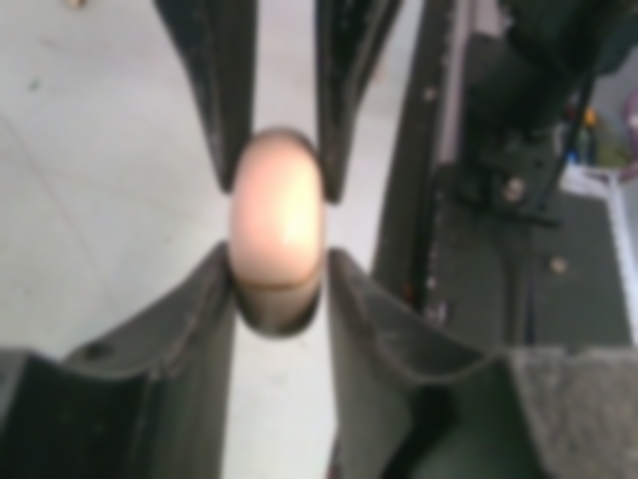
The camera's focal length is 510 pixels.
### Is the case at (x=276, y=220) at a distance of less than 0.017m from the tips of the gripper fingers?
No

